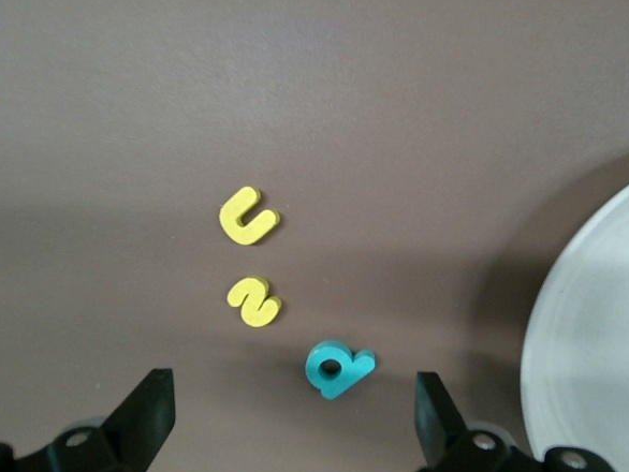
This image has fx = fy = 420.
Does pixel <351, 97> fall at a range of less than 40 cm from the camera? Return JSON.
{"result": true}
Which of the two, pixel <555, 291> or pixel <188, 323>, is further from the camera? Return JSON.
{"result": "pixel <188, 323>"}
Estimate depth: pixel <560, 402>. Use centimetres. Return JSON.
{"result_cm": 18.5}
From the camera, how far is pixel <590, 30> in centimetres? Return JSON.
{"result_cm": 17.2}
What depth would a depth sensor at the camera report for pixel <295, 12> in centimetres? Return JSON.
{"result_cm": 19.0}
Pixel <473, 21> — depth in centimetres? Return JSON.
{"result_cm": 17.9}
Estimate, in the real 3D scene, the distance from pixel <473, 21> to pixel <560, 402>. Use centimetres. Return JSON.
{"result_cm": 17.6}
